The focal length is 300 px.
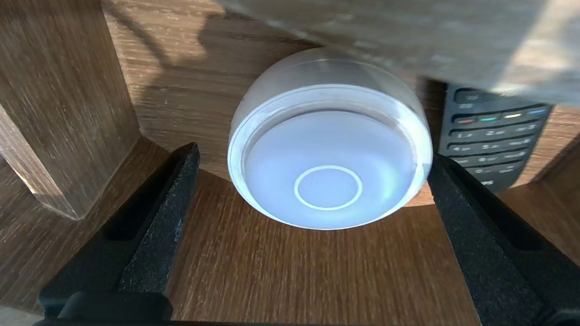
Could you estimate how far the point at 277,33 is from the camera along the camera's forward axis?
0.136 meters

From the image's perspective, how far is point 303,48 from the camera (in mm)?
139

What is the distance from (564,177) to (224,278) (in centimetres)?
20.5

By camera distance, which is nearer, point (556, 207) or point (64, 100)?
point (64, 100)

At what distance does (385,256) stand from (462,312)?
0.160 feet

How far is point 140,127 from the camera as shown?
177mm

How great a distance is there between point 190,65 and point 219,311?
12.6 centimetres

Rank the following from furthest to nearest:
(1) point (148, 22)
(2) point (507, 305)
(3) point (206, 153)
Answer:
(3) point (206, 153) > (1) point (148, 22) > (2) point (507, 305)

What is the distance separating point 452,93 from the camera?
0.431 feet

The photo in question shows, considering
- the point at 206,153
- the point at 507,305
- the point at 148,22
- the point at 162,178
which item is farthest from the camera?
the point at 206,153

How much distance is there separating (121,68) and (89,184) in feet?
0.201

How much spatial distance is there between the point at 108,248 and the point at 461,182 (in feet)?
0.348

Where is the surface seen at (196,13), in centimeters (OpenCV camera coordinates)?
(-4.2, -6.8, 13.2)

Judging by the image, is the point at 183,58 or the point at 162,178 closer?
the point at 162,178

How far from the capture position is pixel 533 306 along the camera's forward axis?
0.215 ft

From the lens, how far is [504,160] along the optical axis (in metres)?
0.154

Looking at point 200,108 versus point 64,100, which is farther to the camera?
point 200,108

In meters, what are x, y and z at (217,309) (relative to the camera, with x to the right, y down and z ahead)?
(-0.038, 0.074, 0.150)

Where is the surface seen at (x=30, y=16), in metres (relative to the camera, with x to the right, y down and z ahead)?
(-0.088, -0.050, 0.099)

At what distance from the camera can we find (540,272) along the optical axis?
2.71 inches

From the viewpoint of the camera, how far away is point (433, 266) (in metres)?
0.179

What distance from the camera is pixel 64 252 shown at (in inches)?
4.88

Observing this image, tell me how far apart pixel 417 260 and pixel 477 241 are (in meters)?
0.107
